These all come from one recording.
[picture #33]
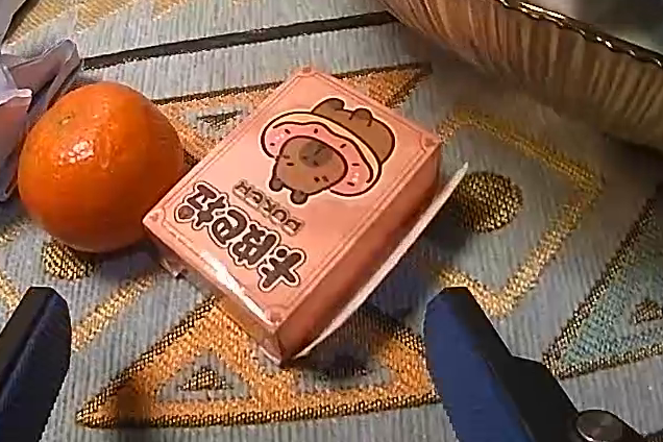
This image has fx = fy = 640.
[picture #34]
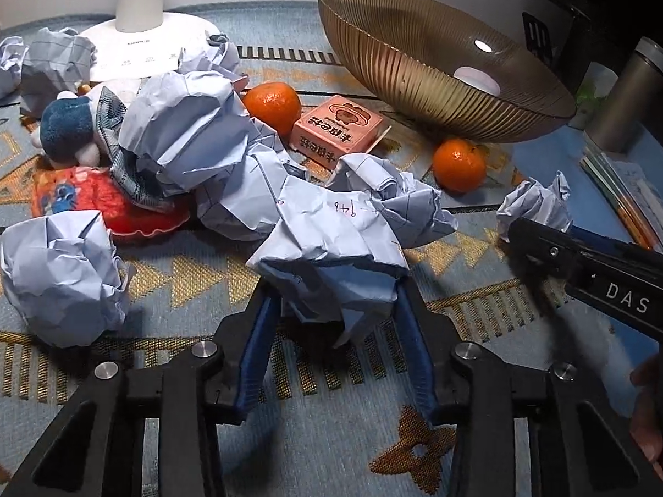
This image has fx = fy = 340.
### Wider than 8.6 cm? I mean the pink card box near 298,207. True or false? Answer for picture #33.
False.

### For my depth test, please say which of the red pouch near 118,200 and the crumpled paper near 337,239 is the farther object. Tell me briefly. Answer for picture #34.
It's the red pouch.

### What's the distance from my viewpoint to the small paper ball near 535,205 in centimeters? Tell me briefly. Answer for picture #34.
It's 18.1 cm away.

